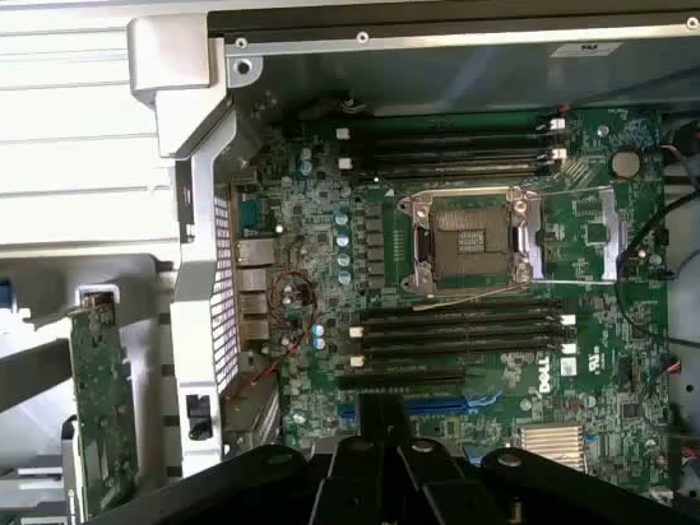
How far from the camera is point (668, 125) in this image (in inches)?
14.14

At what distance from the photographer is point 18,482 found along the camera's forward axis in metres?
0.367

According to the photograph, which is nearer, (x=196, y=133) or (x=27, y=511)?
(x=196, y=133)

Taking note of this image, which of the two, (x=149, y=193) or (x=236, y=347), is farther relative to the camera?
(x=149, y=193)

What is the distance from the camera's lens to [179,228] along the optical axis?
0.223m

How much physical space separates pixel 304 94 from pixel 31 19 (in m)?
0.244

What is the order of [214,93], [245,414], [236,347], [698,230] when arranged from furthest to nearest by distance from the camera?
[698,230]
[236,347]
[245,414]
[214,93]

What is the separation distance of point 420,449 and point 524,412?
28.4 cm

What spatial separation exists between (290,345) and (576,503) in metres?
0.285

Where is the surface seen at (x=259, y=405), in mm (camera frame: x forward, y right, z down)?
(290, -53, 83)

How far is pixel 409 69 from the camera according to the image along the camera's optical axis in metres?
0.265

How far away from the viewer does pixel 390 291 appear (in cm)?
36.0

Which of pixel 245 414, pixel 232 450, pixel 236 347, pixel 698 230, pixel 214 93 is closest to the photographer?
pixel 214 93

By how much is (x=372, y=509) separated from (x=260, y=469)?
27 mm

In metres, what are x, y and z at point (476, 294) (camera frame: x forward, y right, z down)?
(0.359, 0.090, 0.023)

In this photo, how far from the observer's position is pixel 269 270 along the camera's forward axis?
35.8 cm

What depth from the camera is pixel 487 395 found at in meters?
0.364

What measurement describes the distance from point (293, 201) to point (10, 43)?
249 millimetres

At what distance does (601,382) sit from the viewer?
36.4 centimetres

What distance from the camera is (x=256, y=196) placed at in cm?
35.5

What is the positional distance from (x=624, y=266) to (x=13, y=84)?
1.542 ft

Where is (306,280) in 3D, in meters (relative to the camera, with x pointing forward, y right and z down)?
(0.355, -0.031, 0.013)

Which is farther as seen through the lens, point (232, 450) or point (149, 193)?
point (149, 193)
